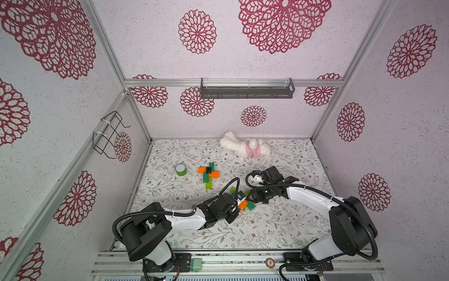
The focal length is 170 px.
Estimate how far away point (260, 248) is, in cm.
80.0
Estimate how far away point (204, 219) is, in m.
0.607
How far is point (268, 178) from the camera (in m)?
0.734
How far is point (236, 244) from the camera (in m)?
0.808
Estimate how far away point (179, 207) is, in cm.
92.1
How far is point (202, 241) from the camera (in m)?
0.815
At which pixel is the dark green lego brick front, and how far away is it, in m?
(205, 175), 1.009 m
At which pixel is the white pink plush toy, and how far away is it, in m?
(252, 147), 1.017 m
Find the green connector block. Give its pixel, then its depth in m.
(195, 263), 0.737 m
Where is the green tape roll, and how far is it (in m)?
(181, 170), 1.004 m
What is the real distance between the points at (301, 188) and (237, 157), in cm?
57.0
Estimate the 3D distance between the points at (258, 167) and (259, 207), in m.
0.256
